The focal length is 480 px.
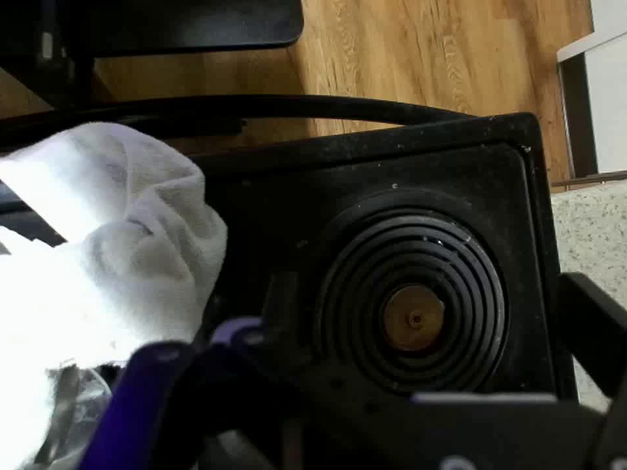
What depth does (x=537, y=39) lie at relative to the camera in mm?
1542

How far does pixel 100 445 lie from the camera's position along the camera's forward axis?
84 millimetres

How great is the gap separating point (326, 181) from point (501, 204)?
0.178 metres

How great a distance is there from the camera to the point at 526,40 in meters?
1.533

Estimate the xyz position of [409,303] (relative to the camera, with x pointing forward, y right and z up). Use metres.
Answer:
(0.440, 0.089, -0.063)

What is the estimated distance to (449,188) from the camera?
1.471ft

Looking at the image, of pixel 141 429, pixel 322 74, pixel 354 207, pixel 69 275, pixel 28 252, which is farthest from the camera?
pixel 322 74

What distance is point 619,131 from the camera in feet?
4.639

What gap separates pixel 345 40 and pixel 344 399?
143.2 centimetres

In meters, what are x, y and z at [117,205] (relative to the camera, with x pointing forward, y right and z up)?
(0.350, -0.140, 0.021)

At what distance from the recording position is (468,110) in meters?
1.484

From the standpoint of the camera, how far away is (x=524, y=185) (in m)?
0.465

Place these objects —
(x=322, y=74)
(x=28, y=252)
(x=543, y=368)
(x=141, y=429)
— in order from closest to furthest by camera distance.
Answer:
(x=141, y=429) < (x=28, y=252) < (x=543, y=368) < (x=322, y=74)

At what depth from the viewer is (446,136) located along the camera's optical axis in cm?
44.4

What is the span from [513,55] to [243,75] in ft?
2.853

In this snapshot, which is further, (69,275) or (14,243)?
(14,243)

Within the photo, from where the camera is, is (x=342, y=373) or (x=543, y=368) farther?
(x=543, y=368)

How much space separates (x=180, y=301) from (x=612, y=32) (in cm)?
157.8

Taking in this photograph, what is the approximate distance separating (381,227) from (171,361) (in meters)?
0.339

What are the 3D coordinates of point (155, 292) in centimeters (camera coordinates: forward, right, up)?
(32.6, -10.6, -3.8)

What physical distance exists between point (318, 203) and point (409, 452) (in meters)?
0.353

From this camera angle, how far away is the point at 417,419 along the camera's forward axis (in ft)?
0.260

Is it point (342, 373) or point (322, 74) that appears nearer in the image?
point (342, 373)
